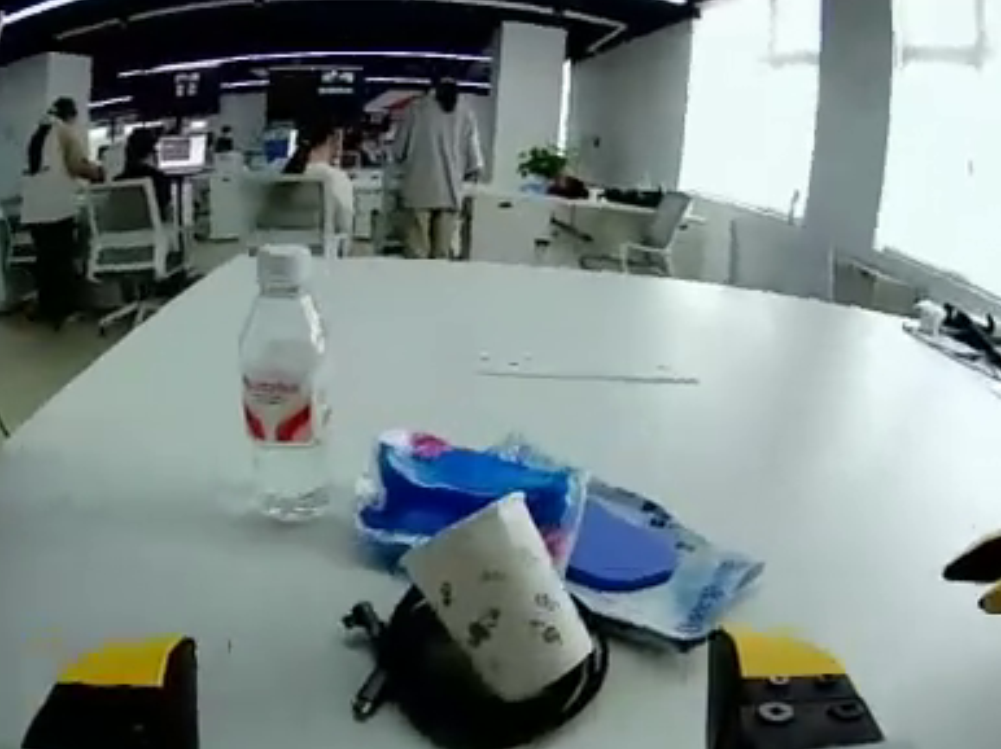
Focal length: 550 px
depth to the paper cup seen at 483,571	22 centimeters.
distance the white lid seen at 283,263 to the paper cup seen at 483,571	19 centimeters.
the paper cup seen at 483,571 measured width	5 centimeters.
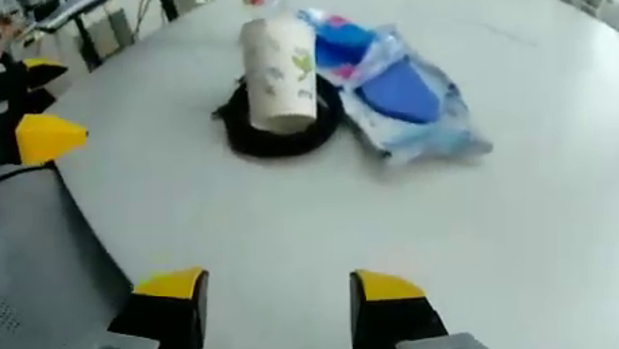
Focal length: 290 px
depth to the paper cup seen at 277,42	21 centimeters.
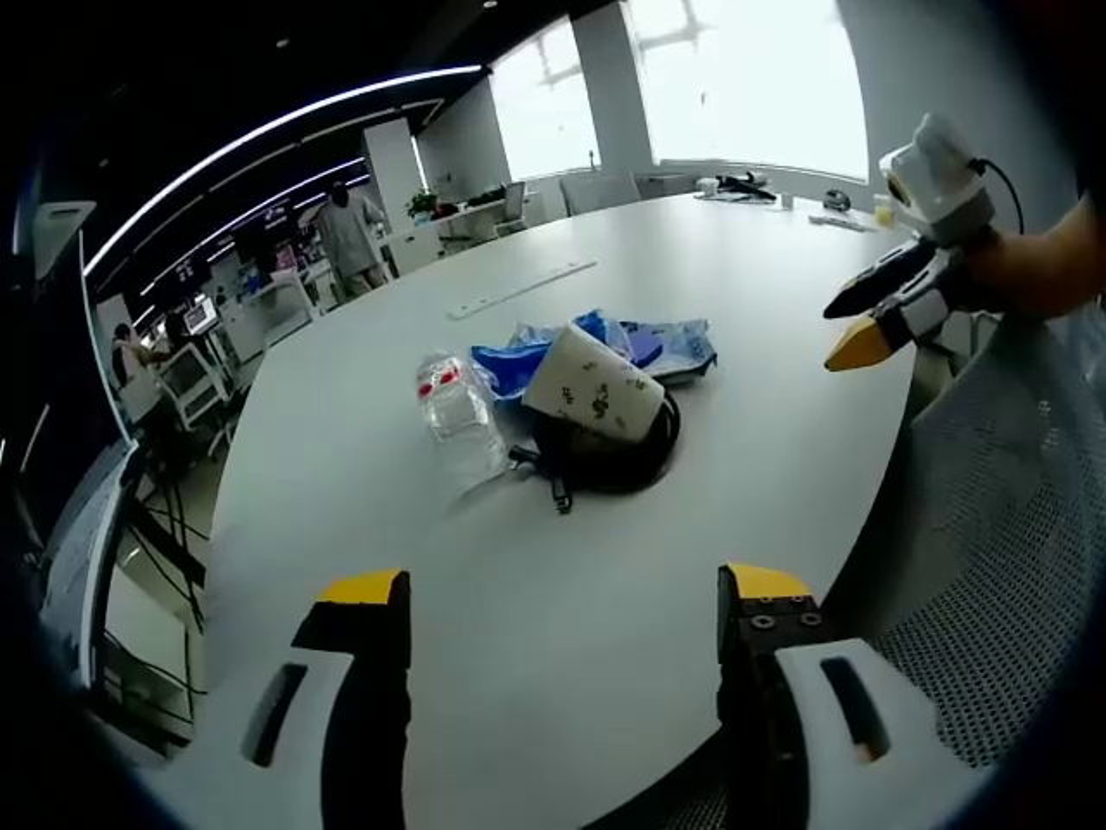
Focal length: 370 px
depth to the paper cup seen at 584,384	23 centimeters.
